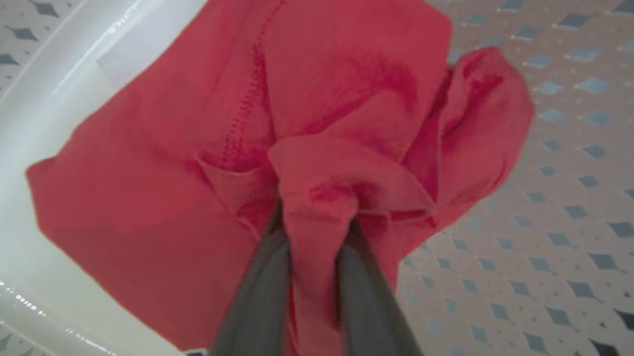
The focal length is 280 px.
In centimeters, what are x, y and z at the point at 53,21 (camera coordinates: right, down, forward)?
(-9.9, -5.9, 9.6)

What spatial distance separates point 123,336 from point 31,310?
48 mm

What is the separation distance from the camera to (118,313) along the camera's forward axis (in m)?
0.16

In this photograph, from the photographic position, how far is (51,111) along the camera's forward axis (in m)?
0.12

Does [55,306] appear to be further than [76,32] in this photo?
Yes

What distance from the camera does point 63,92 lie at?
11.9 cm

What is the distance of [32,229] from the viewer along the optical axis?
143mm

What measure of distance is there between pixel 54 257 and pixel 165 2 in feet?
0.50

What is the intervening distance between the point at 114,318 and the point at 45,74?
5.36 inches

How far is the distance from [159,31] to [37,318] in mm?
160

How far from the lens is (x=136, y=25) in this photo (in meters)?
0.12

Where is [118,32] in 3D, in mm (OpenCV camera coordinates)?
(-87, -64, 117)

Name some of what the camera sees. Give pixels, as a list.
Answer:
- red clothing (327, 92)
- perforated basket floor (579, 148)

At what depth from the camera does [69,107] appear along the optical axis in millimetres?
124

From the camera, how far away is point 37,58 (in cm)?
10.2

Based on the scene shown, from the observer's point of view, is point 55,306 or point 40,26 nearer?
point 40,26

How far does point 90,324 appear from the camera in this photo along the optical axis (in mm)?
152

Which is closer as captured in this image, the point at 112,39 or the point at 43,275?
the point at 112,39
